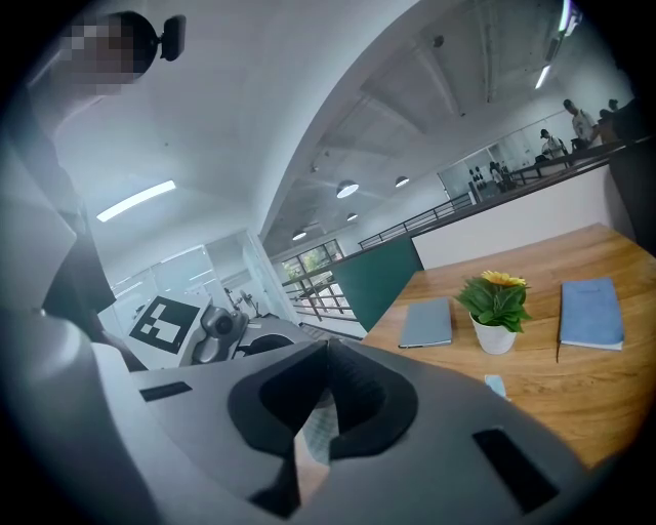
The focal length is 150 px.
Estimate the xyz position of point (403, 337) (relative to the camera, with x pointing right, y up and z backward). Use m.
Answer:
(0.227, -0.228, -0.423)

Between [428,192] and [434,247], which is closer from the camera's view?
[434,247]

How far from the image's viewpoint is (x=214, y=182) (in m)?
2.378

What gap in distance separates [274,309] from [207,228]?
233.9cm

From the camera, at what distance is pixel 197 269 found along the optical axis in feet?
7.577

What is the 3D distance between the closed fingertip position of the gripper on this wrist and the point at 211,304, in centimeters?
11.8

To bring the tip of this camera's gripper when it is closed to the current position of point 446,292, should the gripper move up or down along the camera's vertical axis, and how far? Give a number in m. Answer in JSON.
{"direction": "down", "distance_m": 0.060}

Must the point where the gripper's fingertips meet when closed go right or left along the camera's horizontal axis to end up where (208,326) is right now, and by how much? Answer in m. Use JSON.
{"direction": "left", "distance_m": 0.101}

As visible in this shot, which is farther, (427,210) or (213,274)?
(427,210)

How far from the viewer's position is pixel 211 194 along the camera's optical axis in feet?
8.277

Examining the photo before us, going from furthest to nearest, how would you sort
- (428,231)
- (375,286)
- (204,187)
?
(204,187)
(375,286)
(428,231)

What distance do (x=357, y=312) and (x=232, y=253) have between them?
3.210m

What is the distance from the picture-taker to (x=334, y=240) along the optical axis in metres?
5.840

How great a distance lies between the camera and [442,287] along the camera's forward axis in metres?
0.561

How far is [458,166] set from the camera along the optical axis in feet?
12.659

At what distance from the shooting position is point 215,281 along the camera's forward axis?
2.452 m

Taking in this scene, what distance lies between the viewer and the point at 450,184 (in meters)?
4.309

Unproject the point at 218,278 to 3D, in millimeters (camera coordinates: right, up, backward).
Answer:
(-2029, -276, -2496)

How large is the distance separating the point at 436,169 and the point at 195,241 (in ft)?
22.917

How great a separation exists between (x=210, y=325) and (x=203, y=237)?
3245mm

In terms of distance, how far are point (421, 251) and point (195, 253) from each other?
3.359m

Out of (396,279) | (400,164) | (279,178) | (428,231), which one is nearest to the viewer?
(428,231)

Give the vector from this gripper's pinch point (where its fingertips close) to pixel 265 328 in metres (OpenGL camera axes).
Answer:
(-0.060, -0.016, -0.043)

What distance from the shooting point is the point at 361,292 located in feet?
3.871

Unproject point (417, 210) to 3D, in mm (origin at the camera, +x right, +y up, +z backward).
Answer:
(3204, 1914, -5036)

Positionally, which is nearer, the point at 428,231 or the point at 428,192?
the point at 428,231

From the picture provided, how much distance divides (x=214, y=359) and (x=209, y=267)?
10.337ft
